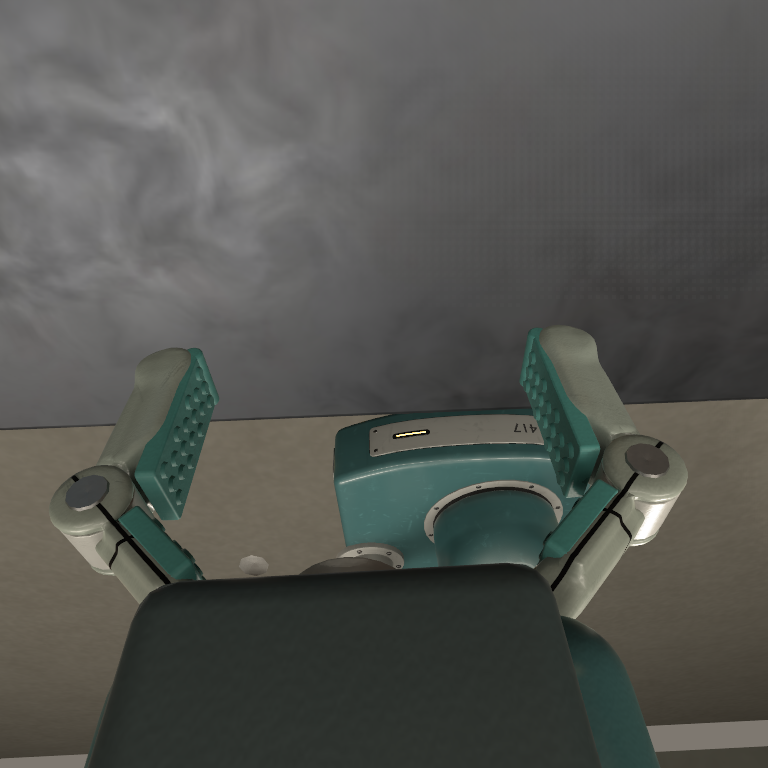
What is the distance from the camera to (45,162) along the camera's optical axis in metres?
0.32

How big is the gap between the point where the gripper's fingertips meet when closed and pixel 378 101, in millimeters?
237

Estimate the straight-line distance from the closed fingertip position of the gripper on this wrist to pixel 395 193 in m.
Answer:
0.25

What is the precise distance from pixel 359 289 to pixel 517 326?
0.13 metres

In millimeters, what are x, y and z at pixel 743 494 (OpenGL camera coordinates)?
(1464, -450, -2160)

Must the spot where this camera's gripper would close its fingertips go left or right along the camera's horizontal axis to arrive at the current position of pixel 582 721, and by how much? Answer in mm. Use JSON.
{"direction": "right", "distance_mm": 16}

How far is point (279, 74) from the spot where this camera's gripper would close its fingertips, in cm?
24.0

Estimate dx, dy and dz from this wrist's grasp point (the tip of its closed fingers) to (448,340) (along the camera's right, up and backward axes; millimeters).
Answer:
(55, 30, -304)

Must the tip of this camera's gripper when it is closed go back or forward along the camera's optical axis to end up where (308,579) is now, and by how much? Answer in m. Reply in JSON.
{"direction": "back", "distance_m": 0.080}

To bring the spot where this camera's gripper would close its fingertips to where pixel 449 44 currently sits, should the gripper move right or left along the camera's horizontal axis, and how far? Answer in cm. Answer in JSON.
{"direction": "right", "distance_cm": 3.9}

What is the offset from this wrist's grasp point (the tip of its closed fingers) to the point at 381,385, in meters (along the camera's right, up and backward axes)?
(0.002, -0.006, -0.336)

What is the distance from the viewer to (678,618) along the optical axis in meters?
3.04

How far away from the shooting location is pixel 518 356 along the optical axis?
43.9cm

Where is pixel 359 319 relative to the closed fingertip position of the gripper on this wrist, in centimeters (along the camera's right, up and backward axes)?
(-1.5, 4.4, -28.6)

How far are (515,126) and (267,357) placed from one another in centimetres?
24.5

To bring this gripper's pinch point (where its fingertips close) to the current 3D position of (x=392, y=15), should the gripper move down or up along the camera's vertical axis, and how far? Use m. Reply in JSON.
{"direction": "up", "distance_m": 0.183}

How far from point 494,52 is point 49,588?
2973 millimetres

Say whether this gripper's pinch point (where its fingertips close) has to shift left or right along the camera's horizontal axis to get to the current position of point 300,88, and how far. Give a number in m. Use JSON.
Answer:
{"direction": "left", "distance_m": 0.042}

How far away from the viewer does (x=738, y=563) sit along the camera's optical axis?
8.496 ft

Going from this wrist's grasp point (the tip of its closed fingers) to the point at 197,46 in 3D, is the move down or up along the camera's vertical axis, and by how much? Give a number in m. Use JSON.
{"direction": "up", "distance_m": 0.171}
